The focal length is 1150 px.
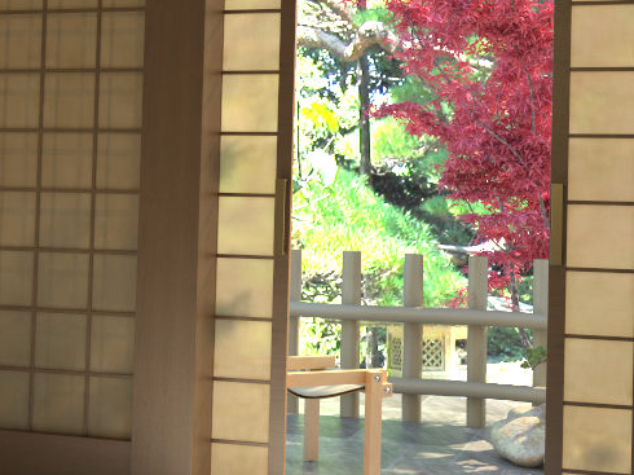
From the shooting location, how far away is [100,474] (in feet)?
15.4

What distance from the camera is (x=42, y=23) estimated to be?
481 cm

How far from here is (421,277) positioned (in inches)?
280

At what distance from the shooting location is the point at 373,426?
5.32 metres

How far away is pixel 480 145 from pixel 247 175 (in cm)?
311

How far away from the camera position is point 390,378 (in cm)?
707

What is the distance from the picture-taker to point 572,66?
4.28 meters

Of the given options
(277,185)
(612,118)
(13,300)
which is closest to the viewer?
(612,118)

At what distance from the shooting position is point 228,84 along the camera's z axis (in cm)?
469

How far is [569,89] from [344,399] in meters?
3.45

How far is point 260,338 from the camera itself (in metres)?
4.66

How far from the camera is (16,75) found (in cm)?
485

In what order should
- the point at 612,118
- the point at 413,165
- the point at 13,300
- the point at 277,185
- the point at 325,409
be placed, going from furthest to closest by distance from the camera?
the point at 413,165 → the point at 325,409 → the point at 13,300 → the point at 277,185 → the point at 612,118

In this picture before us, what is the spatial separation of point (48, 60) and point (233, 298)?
4.16 feet

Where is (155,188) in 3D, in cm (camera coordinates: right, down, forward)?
(-64, -20, 456)

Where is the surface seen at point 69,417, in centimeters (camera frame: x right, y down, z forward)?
(-102, 74, 479)

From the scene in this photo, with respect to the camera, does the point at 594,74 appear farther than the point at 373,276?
No

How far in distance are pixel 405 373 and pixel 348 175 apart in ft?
12.3

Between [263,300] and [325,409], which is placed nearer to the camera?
[263,300]

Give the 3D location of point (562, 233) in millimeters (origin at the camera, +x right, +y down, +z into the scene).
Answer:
(919, -15, 4285)

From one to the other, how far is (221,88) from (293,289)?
2.81 meters

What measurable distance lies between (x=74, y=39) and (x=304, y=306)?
2891 millimetres

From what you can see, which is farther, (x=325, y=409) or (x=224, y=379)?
(x=325, y=409)
